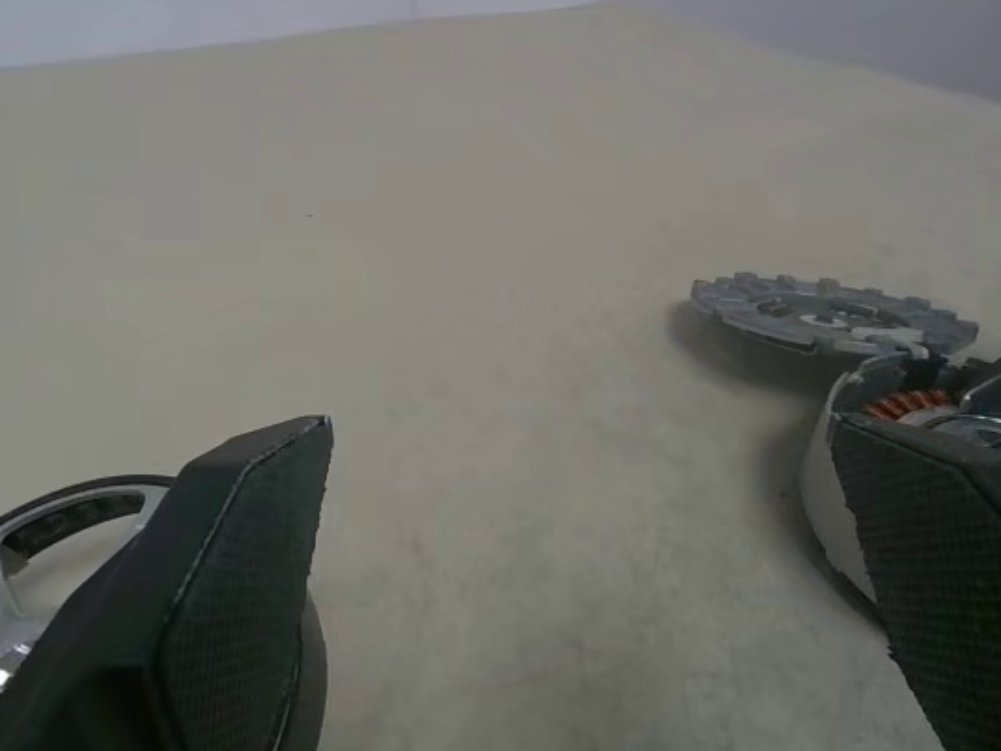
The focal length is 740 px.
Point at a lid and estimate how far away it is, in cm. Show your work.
Location: (811, 316)
Edge pixels: (696, 306), (977, 328)
Size in pixels = sqrt((977 - 696)^2 + (328 - 306)^2) = 282 px
Physical size ≈ 8.2 cm
Depth = focal length * physical size / size in pixels = 740 * 8.2 / 282 = 21.5 cm
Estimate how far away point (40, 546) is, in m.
0.145
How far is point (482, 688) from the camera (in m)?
0.151
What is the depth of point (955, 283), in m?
0.291
